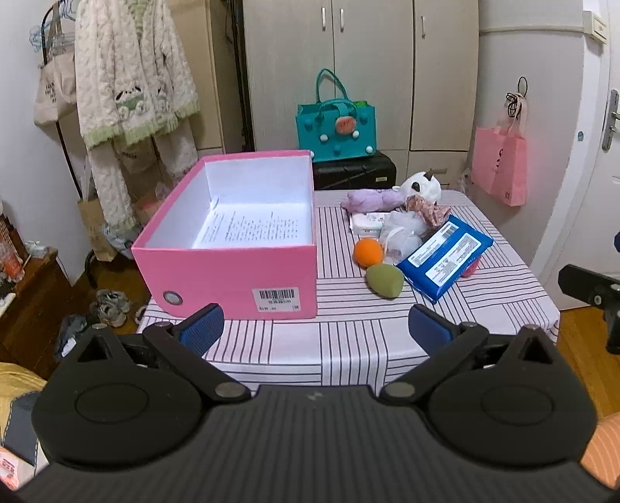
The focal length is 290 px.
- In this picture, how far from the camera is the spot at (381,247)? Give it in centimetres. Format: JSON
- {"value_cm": 39.6}
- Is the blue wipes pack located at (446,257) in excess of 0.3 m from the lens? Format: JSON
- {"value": true}
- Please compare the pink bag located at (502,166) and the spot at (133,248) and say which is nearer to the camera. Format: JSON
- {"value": "spot at (133,248)"}
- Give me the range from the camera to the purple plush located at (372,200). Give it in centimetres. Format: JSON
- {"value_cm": 46.8}
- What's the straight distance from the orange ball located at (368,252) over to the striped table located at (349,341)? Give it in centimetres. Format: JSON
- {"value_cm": 12.9}
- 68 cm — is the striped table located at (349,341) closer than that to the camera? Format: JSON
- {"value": true}
